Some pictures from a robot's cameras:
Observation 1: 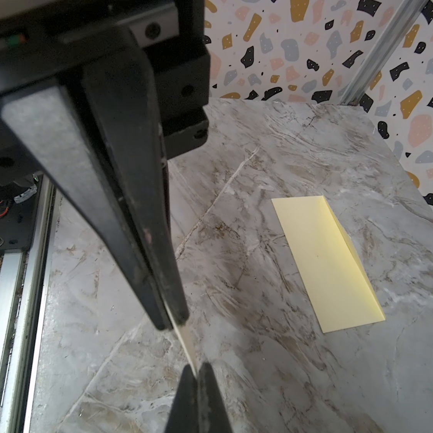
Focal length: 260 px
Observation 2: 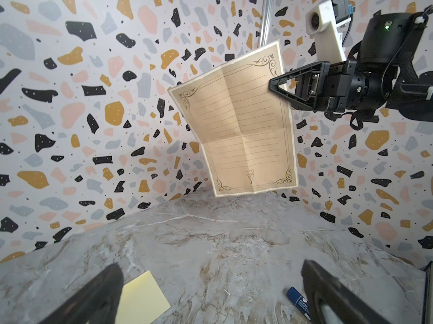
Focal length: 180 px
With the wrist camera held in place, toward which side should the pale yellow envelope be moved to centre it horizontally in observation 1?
left
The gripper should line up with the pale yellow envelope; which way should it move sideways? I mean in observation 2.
left
